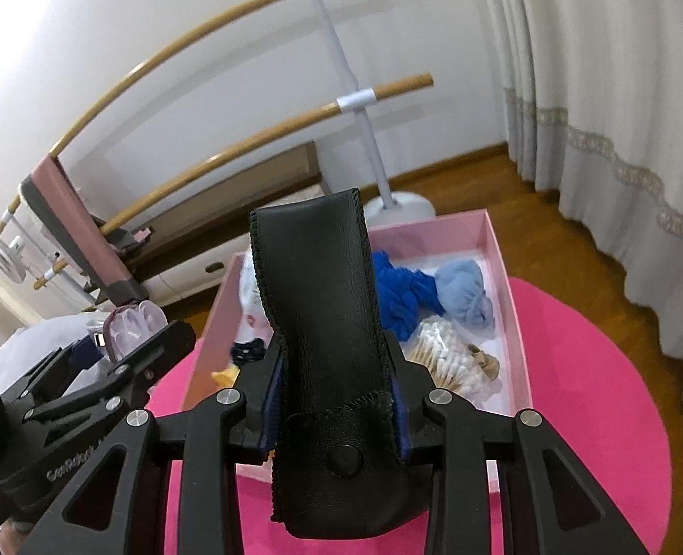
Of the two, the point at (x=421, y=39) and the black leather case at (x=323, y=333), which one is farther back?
The point at (x=421, y=39).
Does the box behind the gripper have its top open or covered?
Open at the top
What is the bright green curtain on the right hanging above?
The curtain is not green but a pale off-white, and it hangs above a brown wooden floor.
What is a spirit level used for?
A spirit level is used to check whether a surface is perfectly horizontal or vertical.
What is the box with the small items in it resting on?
It is resting on a round, bright pink surface.
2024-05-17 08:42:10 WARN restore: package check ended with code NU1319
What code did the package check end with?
NU1319
